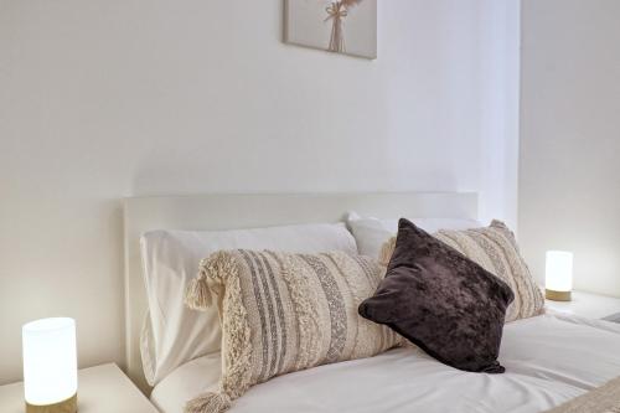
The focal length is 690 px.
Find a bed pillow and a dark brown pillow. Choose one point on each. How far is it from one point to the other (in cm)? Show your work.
Bed pillow: pixel (285, 314), depth ≈ 170.6 cm
Dark brown pillow: pixel (442, 301), depth ≈ 183.5 cm
Gap in the image plane ≈ 41.0 cm
Depth gap = 183.5 - 170.6 = 12.9 cm
Distance = √(gap in the image plane² + depth gap²) = √(41.0² + 12.9²) = 43.0 cm
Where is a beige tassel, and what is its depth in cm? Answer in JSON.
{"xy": [199, 293], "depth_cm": 173.7}
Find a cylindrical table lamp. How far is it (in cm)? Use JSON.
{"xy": [558, 275], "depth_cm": 266.4}
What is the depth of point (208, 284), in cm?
174.1
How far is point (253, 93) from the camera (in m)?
2.25
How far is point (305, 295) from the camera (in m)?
1.75
